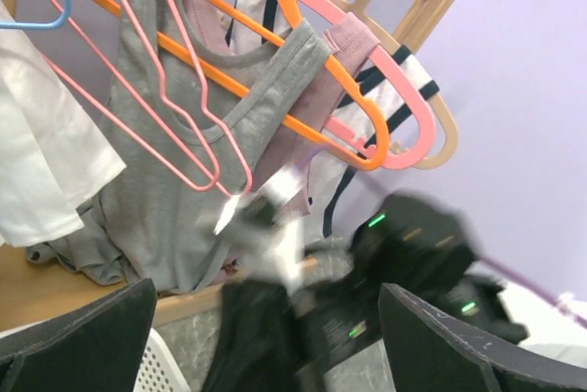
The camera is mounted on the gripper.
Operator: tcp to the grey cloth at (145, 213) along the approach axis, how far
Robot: ~273 millimeters
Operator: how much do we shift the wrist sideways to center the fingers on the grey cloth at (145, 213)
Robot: 175 millimeters left
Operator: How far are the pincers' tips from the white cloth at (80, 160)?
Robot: ~237 millimeters
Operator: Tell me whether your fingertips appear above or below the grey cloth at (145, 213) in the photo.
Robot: below
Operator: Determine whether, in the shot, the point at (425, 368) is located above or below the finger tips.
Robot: below
